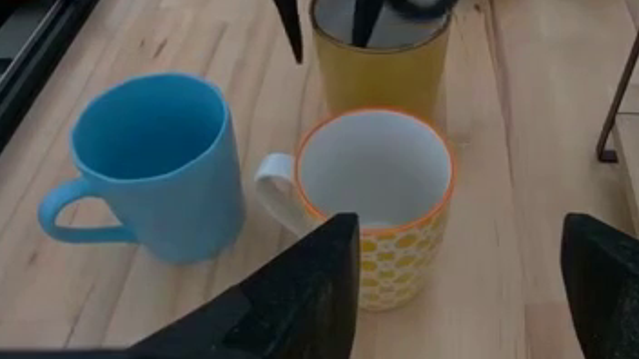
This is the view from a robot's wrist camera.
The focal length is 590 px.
| estimated depth of pixel (162, 58) | 55 centimetres |
| pixel (231, 151) distance to camera | 37 centimetres |
| pixel (367, 240) depth | 29 centimetres |
| the orange-rimmed patterned mug at (380, 200) depth estimate | 34 centimetres |
| Distance (the orange-rimmed patterned mug at (380, 200), pixel (24, 261)) | 25 centimetres |
